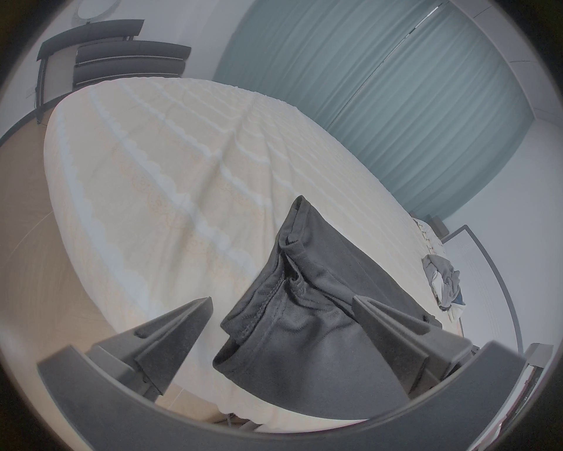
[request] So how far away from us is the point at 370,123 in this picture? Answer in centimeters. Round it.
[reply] Depth: 116 cm.
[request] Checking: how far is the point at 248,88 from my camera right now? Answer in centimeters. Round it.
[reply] The point at 248,88 sits about 136 cm away.
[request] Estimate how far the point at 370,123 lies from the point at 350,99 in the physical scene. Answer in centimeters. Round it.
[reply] 30 cm or so.
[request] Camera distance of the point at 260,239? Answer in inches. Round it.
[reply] Close to 6 in.
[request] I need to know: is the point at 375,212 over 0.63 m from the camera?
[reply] No
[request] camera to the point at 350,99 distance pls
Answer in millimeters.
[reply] Somewhere near 1106 mm.
